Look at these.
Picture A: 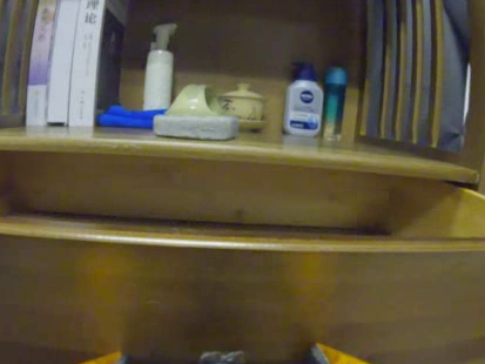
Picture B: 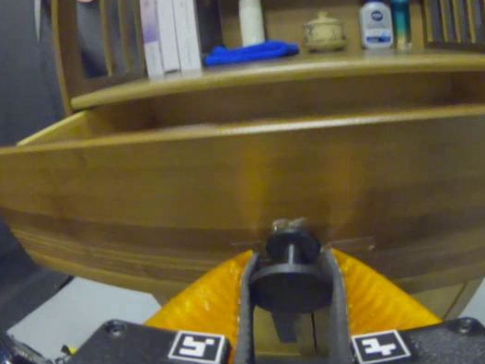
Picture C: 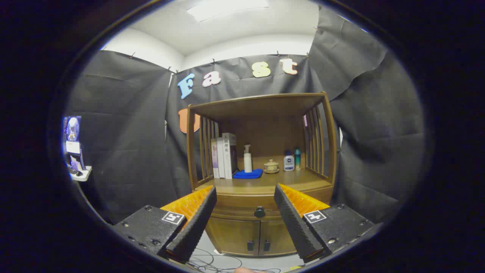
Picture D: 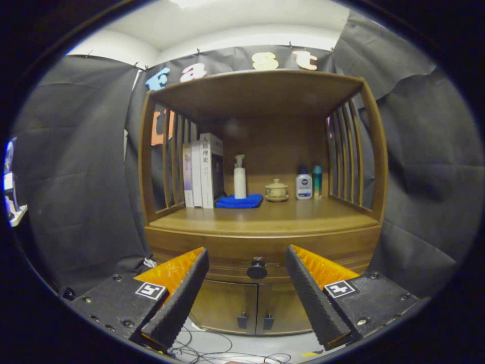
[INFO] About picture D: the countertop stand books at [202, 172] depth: 48 centimeters
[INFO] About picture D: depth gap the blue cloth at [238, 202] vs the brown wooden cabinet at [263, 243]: 22 centimeters
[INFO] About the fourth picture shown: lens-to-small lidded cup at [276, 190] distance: 53 centimeters
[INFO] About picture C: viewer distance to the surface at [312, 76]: 113 centimeters
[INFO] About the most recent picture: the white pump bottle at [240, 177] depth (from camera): 57 centimeters
